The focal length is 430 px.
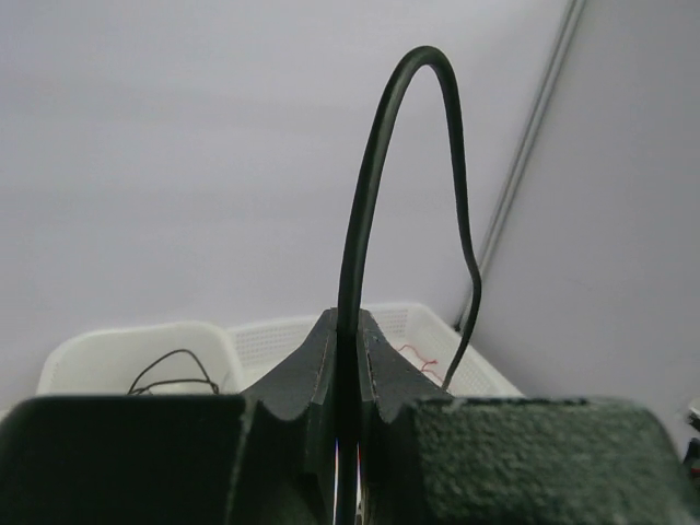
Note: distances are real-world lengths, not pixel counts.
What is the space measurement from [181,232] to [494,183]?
0.739m

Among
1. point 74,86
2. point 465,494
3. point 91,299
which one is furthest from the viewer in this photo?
point 91,299

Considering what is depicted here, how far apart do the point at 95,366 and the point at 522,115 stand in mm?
1026

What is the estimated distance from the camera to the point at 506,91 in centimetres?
93.1

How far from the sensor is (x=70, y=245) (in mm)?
669

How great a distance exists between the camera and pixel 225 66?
0.647 meters

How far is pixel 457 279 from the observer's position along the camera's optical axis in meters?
1.183

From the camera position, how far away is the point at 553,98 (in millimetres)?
966

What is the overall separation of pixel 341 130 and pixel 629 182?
57.7cm

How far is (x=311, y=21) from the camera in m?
0.672

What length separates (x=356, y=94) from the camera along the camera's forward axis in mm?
769

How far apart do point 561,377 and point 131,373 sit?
0.936 meters

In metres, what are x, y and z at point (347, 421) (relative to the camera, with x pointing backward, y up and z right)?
(-0.115, -0.041, -0.001)

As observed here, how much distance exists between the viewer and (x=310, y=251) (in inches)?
35.22

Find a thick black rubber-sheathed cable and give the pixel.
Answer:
[377, 164]

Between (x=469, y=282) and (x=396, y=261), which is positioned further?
(x=469, y=282)

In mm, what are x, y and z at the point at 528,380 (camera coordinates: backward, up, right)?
(-1092, -284, 451)

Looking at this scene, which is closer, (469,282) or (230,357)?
(230,357)
